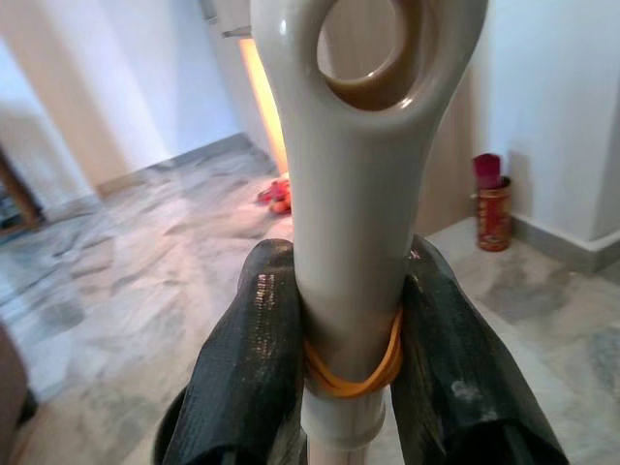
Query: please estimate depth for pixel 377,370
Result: Its depth is about 2.7 in.
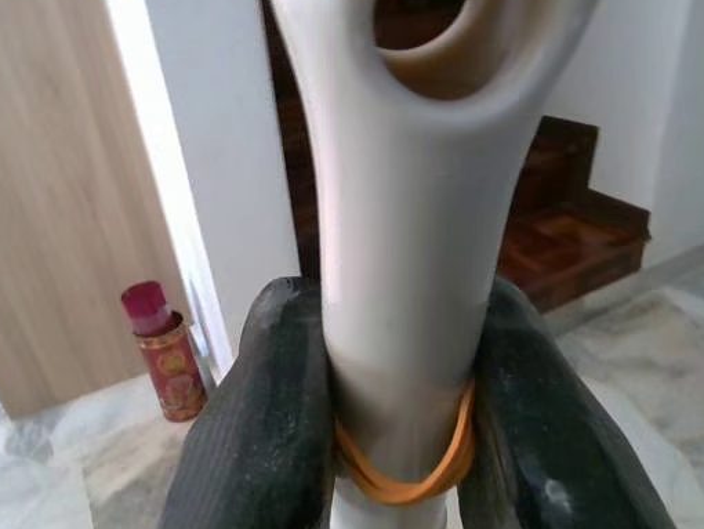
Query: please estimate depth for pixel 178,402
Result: Its depth is about 45.3 in.
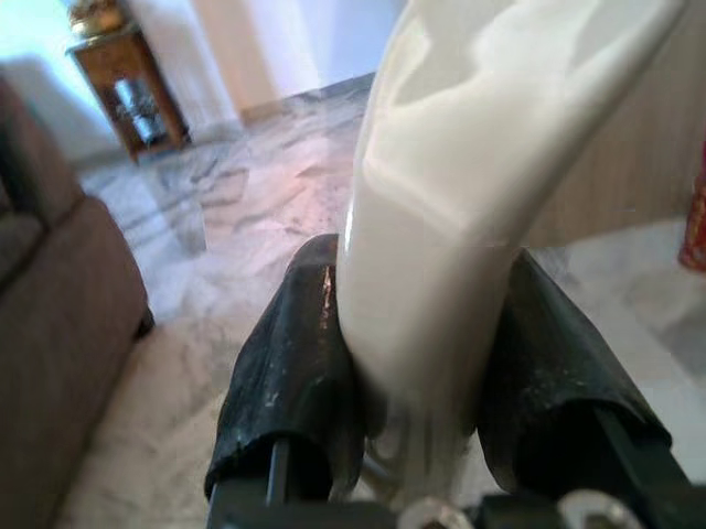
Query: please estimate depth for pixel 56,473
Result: Its depth is about 34.3 in.
